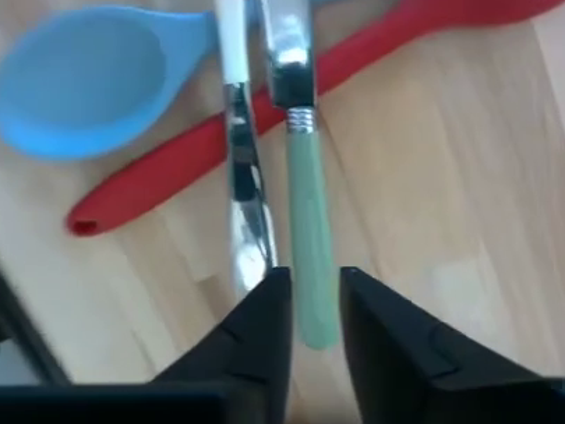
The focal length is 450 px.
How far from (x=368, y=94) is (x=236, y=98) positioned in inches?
2.19

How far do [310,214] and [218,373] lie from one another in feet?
0.418

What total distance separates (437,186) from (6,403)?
0.611 feet

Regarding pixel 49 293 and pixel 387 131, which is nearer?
pixel 387 131

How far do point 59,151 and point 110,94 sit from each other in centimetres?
3.4

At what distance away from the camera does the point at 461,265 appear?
20.5 centimetres

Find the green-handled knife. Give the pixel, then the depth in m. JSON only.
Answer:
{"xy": [297, 176], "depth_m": 0.183}

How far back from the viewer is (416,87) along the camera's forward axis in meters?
0.186

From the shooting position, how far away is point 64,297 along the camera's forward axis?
239mm

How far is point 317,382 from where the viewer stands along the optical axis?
233 mm

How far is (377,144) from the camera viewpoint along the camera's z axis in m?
0.194

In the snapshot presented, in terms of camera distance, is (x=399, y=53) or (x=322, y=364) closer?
(x=399, y=53)

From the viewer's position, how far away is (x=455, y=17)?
16.4 cm

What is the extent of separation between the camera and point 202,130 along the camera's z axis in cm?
18.9

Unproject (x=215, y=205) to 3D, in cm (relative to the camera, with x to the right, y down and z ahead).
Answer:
(-3.1, -0.3, 21.2)

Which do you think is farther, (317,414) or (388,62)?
(317,414)

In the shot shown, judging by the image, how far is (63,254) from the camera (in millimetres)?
231

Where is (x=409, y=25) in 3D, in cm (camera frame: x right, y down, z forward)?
(4.6, -6.8, 16.6)
